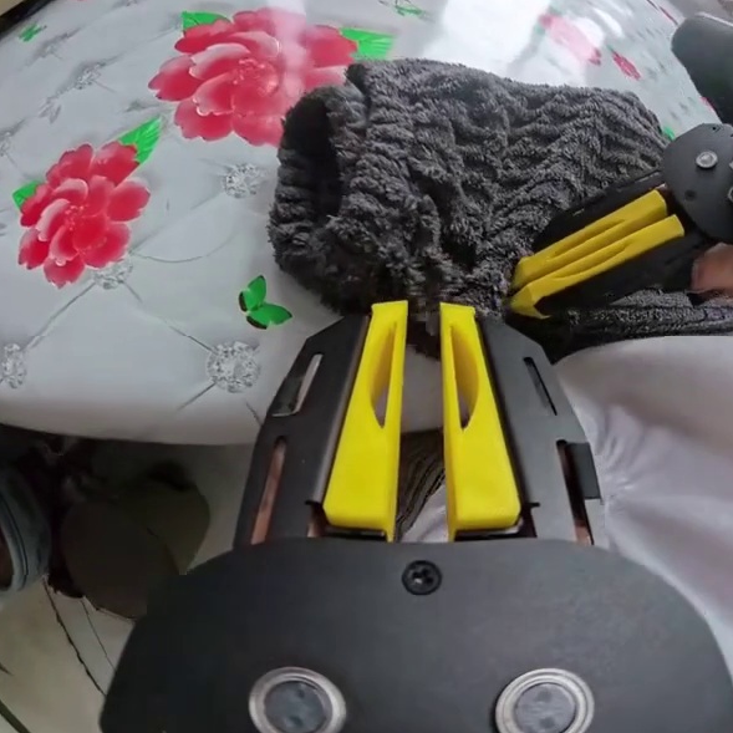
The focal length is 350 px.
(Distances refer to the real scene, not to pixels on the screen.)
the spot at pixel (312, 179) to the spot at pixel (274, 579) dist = 8.6 inches.
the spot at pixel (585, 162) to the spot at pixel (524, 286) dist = 7.3 inches.
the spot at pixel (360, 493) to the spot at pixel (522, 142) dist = 12.7 inches.
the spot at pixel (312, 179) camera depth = 8.2 inches.
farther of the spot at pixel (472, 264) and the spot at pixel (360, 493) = The spot at pixel (472, 264).
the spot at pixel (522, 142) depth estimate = 9.9 inches.
